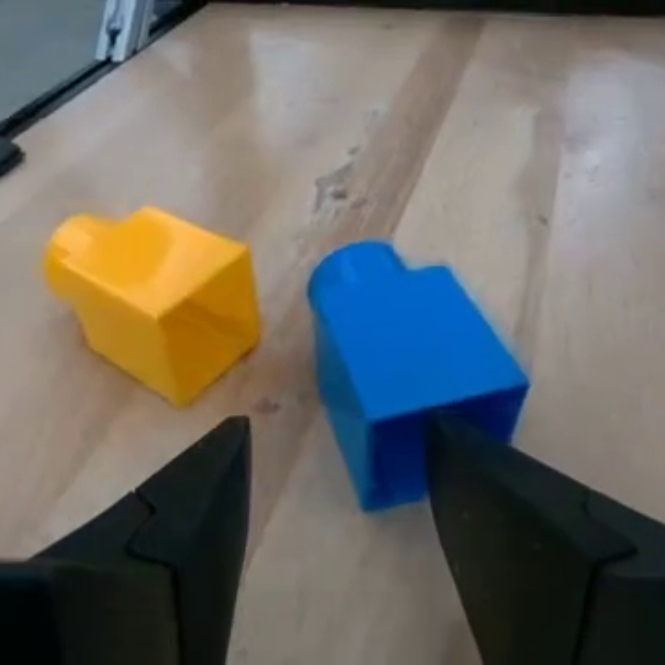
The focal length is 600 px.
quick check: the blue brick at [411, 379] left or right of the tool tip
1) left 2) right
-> 2) right
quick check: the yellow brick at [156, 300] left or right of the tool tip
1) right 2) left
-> 2) left
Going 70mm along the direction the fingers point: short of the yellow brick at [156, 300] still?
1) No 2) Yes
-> 1) No
